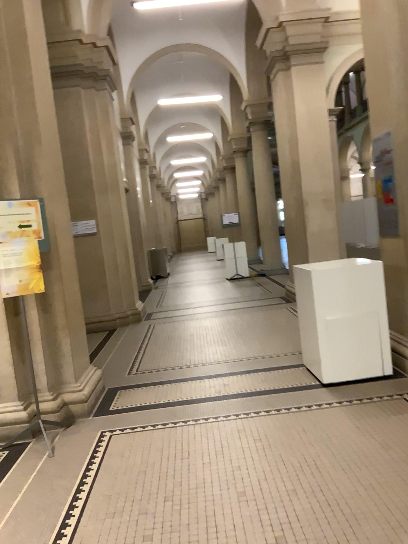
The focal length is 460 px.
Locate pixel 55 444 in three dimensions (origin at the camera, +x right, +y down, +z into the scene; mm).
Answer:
(-1079, 1254, 3287)

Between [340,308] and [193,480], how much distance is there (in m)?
1.91

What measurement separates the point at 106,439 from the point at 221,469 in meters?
0.99

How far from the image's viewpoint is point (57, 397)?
3.69m

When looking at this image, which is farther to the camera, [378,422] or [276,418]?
[276,418]

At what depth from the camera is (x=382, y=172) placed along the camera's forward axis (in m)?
4.01

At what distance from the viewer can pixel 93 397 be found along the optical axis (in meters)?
3.92

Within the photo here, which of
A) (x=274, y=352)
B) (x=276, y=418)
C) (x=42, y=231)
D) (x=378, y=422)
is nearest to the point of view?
(x=378, y=422)

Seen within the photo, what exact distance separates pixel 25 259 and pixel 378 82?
10.7 feet

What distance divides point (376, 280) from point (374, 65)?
6.13 ft

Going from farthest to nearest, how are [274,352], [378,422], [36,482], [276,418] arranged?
[274,352]
[276,418]
[378,422]
[36,482]

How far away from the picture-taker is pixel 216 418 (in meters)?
3.43

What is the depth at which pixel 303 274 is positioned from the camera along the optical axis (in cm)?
388

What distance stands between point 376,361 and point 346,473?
156 cm

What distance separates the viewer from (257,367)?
450 centimetres

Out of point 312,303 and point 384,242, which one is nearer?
point 312,303

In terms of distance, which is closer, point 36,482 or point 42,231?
point 36,482

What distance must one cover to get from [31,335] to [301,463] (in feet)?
7.44

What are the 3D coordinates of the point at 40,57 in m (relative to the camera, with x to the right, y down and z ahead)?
(-1.34, -1.74, 3.71)

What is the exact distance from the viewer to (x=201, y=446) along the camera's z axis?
3.01m

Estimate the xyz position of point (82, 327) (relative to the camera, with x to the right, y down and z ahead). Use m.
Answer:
(-1.12, 0.52, 4.17)

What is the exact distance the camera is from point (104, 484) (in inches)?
105

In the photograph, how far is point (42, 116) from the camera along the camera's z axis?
376 centimetres
